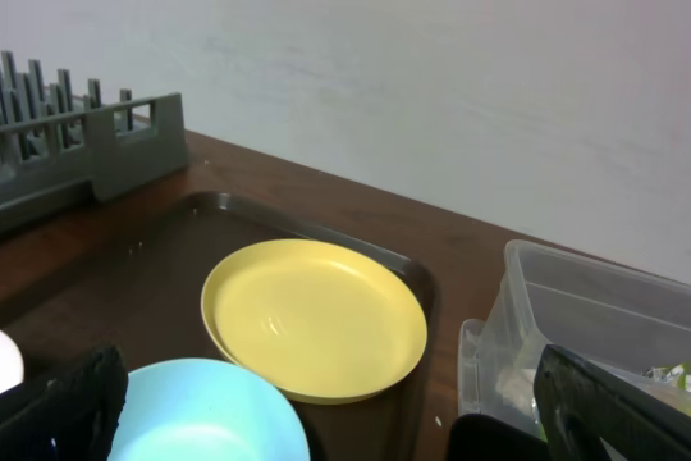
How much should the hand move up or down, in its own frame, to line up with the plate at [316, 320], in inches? Down 5.7 in.
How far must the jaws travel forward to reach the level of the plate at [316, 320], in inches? Roughly 8.5 in.
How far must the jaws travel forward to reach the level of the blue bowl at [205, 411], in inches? Roughly 4.1 in.
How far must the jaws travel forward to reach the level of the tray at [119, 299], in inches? Roughly 8.1 in.
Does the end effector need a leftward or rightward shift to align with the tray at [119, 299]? Left.
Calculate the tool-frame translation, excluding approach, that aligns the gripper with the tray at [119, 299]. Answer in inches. Left 6.6 in, down 4.7 in.
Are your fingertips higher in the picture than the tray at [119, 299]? No.
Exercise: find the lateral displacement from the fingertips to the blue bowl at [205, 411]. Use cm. Left 7.1 cm.
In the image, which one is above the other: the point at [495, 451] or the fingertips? The fingertips.
